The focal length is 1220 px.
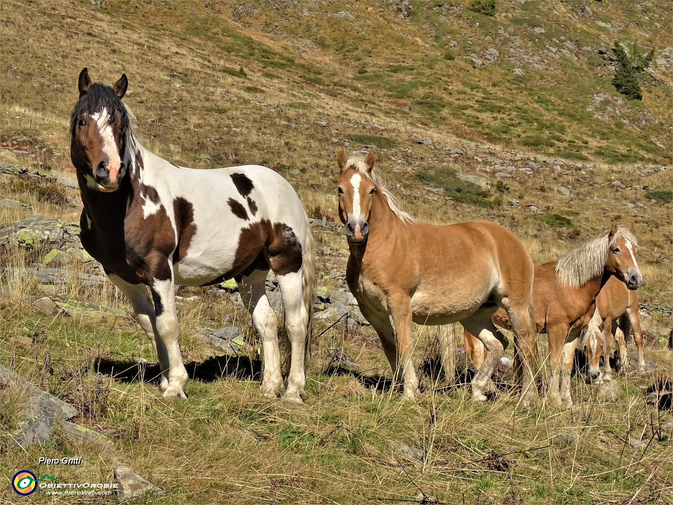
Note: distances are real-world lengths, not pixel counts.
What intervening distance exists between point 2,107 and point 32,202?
23.2 metres

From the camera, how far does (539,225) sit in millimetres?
50250

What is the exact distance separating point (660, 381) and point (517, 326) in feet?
11.8

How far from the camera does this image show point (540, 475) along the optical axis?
9.34 metres

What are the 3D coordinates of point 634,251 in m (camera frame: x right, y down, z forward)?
(4.07, -0.01, 16.67)

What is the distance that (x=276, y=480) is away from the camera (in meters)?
8.38

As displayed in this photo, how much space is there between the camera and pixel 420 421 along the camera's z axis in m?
10.7

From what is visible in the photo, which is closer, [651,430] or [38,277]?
[651,430]

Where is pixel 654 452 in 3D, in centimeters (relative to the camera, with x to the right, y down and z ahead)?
(277, 174, 1067)

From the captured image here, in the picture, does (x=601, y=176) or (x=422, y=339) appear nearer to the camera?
(x=422, y=339)

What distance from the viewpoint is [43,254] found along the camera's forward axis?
66.6 feet

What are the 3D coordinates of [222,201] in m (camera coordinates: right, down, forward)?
(-1.08, -0.48, 11.60)

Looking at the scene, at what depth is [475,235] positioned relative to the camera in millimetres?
15102

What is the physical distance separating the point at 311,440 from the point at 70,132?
3311mm

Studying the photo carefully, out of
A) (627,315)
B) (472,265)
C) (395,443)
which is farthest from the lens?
(627,315)

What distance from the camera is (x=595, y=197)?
6097 cm

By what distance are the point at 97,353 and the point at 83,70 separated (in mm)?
3650

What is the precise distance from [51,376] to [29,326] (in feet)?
9.91

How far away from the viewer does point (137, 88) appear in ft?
233

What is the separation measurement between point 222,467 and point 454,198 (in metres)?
46.2

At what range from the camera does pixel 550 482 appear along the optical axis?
920 cm

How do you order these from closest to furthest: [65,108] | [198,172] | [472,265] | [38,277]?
[198,172], [472,265], [38,277], [65,108]

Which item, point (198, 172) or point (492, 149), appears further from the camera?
point (492, 149)
